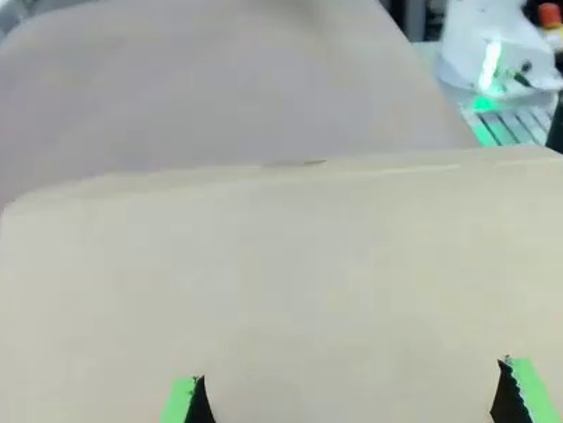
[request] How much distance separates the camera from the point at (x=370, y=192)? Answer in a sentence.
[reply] The point at (x=370, y=192) sits 20.4 cm from the camera.
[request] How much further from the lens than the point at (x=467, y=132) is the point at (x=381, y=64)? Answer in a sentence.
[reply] Relative to the camera, the point at (x=381, y=64) is deeper than the point at (x=467, y=132) by 10.1 cm.
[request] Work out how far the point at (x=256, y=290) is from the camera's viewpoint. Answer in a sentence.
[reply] The distance between the camera and the point at (x=256, y=290) comes out to 17.4 cm.
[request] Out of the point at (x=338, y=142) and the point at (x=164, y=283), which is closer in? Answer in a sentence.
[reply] Between the point at (x=338, y=142) and the point at (x=164, y=283), the one closer to the camera is the point at (x=164, y=283).
